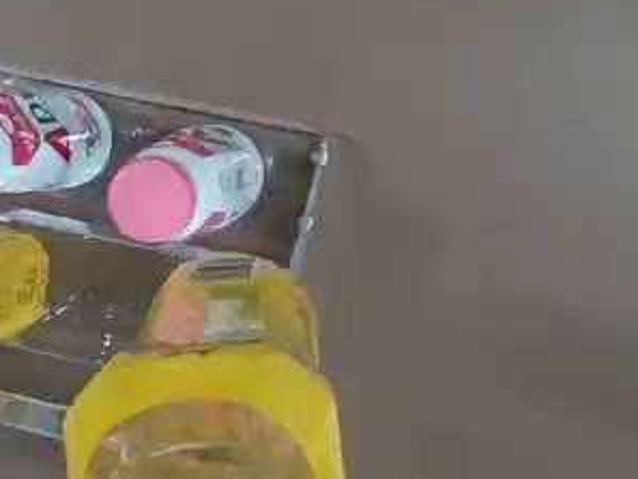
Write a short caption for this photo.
Small bottles lie on their sides in a rack on a brownish surface.

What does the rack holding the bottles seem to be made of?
Clear plastic

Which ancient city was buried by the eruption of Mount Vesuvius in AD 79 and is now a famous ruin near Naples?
Pompeii

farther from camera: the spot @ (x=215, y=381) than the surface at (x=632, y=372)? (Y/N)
N

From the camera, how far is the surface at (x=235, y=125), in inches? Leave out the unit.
22.5

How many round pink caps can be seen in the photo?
One

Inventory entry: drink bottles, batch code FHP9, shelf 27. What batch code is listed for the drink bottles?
The batch code listed for the drink bottles is FHP9.

